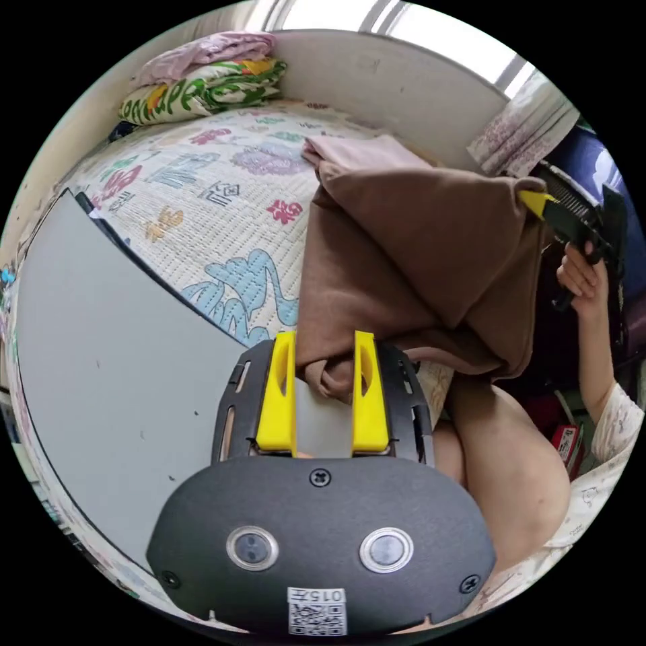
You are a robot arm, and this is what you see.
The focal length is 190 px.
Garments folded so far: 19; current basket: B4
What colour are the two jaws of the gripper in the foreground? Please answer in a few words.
Bright yellow
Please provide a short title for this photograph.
Handling Fabric Beside a Bed
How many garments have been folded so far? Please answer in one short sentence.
So far, 19 garments have been folded.
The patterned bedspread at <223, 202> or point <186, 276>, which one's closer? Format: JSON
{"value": "point <186, 276>"}
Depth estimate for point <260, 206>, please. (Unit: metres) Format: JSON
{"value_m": 0.253}
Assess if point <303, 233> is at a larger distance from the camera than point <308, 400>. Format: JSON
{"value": true}
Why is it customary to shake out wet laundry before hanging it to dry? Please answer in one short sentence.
Shaking out wet laundry helps to reduce creases as it dries.
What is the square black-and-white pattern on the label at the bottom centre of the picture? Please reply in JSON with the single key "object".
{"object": "QR code"}
